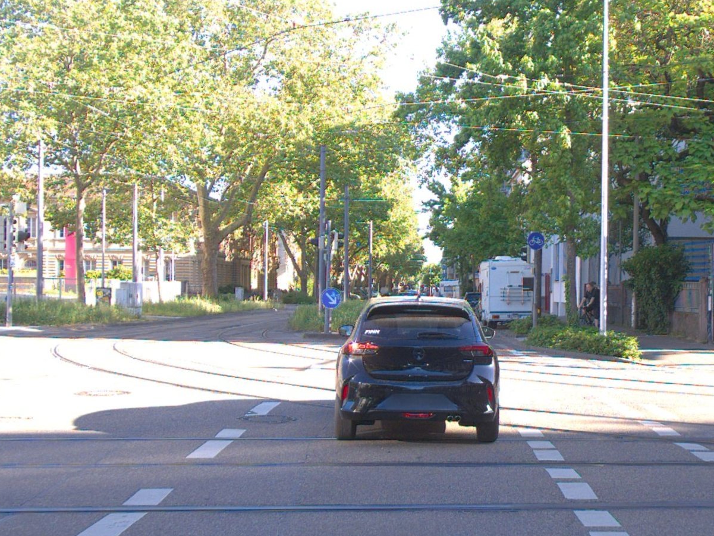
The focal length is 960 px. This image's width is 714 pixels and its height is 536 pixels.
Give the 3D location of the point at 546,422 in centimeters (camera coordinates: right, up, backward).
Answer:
(225, -175, -1127)

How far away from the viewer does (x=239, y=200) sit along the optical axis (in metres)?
68.6

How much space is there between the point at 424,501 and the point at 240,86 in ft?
176

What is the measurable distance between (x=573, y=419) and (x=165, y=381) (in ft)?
25.8

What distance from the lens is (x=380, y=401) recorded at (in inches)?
349

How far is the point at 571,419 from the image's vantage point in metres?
11.4

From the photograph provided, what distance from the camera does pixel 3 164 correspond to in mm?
38362

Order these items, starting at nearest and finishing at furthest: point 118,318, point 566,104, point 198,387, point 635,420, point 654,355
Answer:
1. point 635,420
2. point 198,387
3. point 654,355
4. point 566,104
5. point 118,318

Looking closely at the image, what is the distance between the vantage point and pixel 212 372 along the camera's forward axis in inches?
712

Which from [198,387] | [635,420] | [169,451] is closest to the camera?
[169,451]

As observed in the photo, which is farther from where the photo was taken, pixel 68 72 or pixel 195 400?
pixel 68 72

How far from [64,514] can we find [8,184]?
120 feet

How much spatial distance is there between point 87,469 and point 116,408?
414 cm

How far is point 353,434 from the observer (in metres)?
9.28

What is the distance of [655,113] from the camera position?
27925mm

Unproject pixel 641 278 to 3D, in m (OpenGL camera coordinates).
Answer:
(9.88, -0.34, -32.64)

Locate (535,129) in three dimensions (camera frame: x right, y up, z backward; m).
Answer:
(4.91, 3.64, -26.27)

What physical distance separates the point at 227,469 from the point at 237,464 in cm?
29

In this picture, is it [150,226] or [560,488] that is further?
[150,226]

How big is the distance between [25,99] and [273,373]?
25511mm

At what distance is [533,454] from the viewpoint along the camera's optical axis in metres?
9.01

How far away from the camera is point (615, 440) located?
980 cm
